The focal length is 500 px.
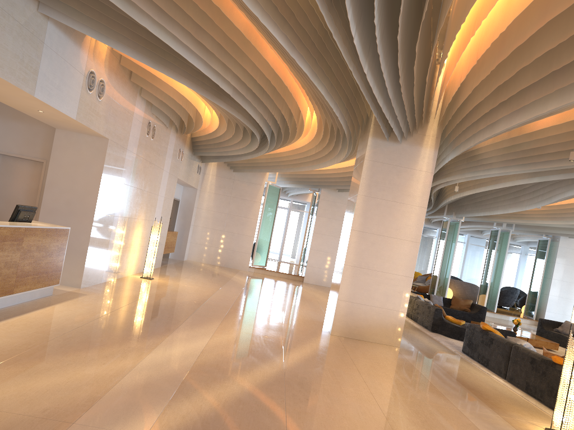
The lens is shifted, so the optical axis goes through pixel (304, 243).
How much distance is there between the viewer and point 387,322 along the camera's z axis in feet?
28.7

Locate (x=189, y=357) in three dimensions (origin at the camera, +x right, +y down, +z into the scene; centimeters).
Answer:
(-129, 128, 558)

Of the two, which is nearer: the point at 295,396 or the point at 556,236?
the point at 295,396

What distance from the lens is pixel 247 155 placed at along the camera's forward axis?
1410 cm

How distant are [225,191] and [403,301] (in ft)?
36.3

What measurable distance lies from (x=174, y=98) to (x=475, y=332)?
24.1 feet

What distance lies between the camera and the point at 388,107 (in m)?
7.14

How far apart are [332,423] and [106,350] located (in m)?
2.53

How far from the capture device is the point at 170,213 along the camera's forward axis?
1413 centimetres

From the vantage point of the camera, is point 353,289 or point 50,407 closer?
point 50,407

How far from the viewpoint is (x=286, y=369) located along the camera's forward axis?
231 inches

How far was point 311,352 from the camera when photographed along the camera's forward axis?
23.0 feet

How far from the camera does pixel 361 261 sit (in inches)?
342

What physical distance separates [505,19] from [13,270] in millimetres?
6263

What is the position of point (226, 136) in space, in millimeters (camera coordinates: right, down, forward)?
(-2051, -2844, 13158)

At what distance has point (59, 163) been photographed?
843 cm

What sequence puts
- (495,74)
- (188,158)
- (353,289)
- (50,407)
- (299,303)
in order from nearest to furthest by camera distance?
(50,407), (495,74), (353,289), (299,303), (188,158)

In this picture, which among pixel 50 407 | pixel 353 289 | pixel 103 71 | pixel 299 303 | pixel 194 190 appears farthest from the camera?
pixel 194 190

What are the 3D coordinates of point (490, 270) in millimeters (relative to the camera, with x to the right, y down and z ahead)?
(7153, 1020, 19118)

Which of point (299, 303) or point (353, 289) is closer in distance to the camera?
point (353, 289)

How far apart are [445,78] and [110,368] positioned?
19.5 feet

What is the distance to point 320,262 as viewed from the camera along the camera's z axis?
1829 centimetres

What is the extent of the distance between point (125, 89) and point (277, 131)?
3.29 m
